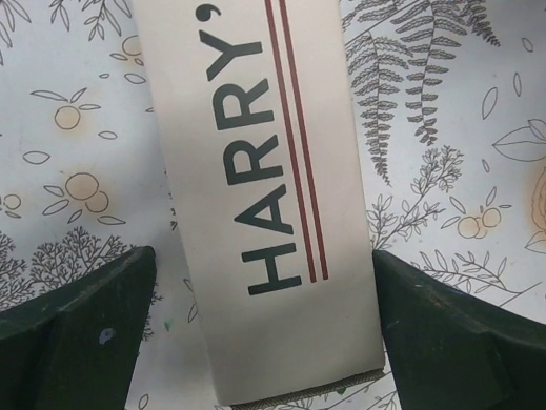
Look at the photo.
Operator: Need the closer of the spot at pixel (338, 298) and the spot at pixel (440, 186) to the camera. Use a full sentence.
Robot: Depth-wise, of the spot at pixel (338, 298) and the spot at pixel (440, 186), the nearer is the spot at pixel (338, 298).
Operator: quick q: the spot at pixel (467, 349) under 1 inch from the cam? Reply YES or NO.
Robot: NO
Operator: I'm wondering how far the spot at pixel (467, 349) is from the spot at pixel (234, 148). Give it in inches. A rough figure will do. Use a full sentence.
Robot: Going straight from the spot at pixel (234, 148) to the spot at pixel (467, 349) covers 3 inches.
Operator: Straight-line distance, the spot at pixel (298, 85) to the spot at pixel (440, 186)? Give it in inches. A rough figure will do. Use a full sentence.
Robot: The spot at pixel (298, 85) and the spot at pixel (440, 186) sit about 3 inches from each other.
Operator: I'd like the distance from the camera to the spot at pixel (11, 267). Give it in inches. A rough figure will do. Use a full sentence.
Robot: Along the camera's viewing axis, the spot at pixel (11, 267) is 6 inches out.
